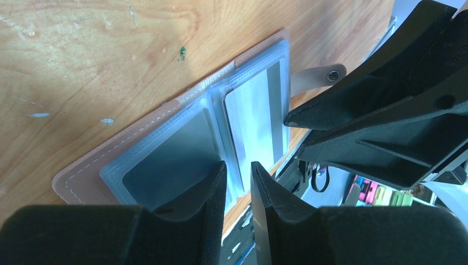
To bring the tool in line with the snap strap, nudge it right.
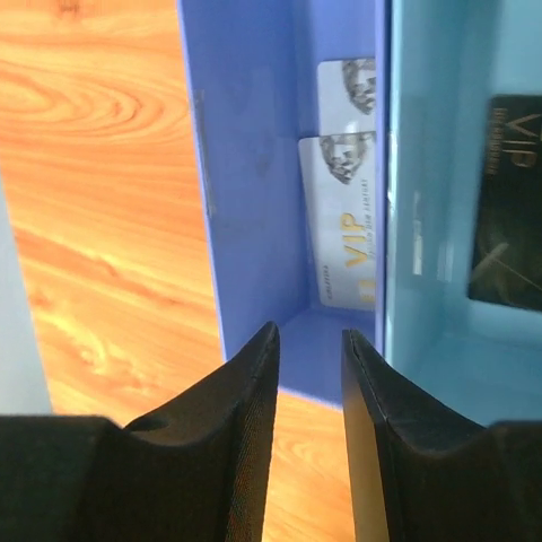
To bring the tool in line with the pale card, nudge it right.
